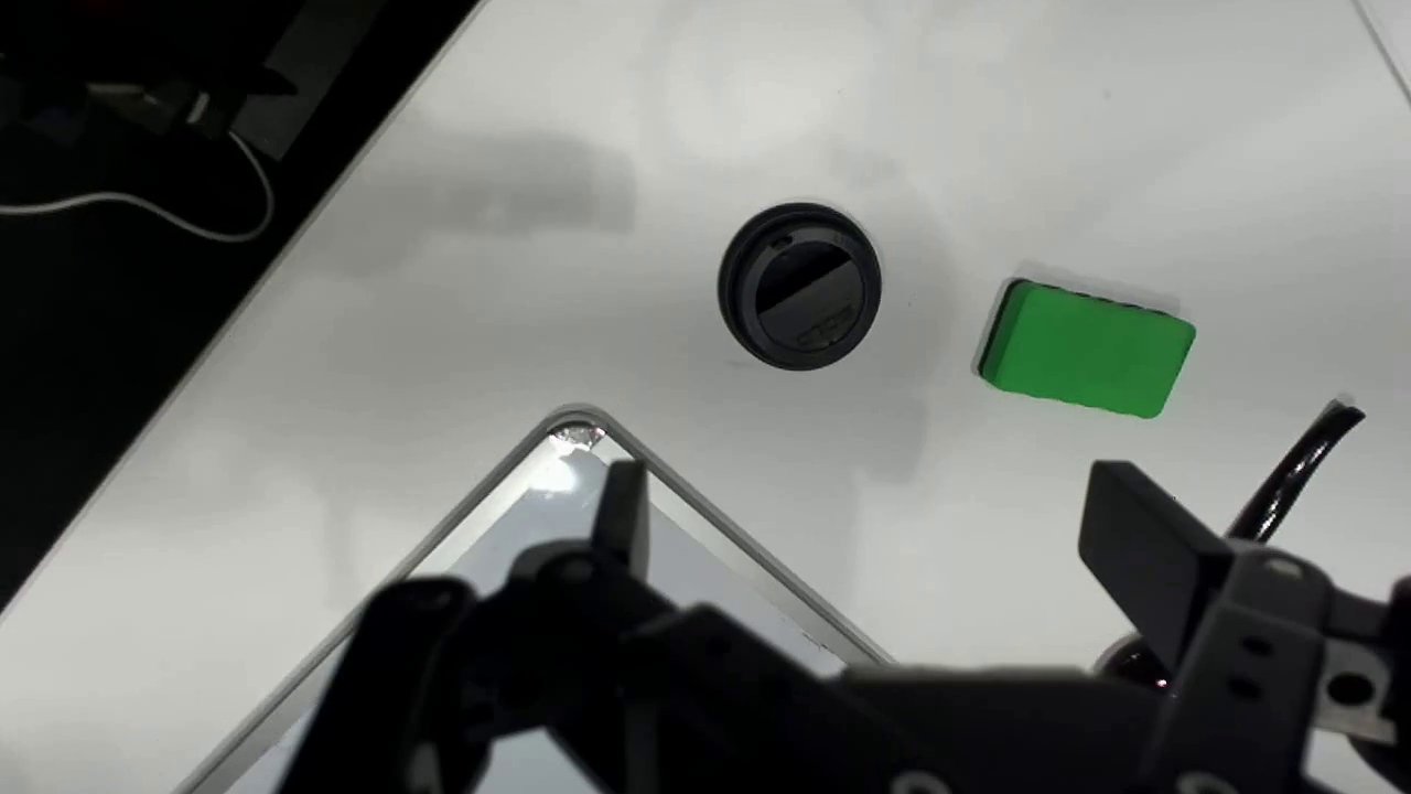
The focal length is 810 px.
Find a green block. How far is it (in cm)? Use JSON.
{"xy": [1091, 351], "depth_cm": 41.1}
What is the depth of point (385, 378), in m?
0.372
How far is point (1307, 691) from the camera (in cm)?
8.4
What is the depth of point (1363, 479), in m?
0.503
